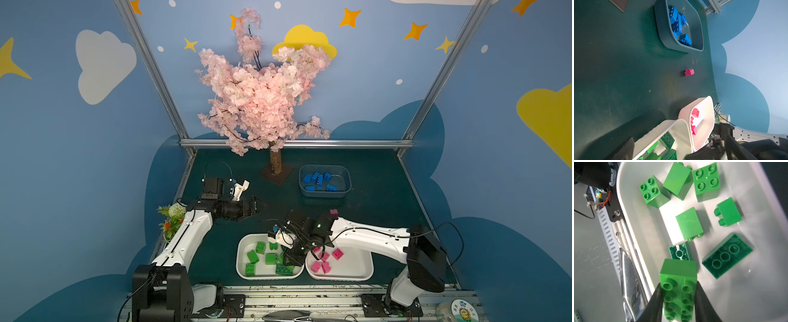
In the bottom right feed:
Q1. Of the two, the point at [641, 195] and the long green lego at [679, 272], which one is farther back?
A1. point at [641, 195]

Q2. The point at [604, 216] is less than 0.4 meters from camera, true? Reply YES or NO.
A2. YES

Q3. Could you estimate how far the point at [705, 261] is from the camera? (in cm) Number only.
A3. 15.3

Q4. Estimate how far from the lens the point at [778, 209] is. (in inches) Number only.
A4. 3.4

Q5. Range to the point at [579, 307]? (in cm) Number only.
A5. 30.7

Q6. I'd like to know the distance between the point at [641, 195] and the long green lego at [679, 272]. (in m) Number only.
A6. 0.149

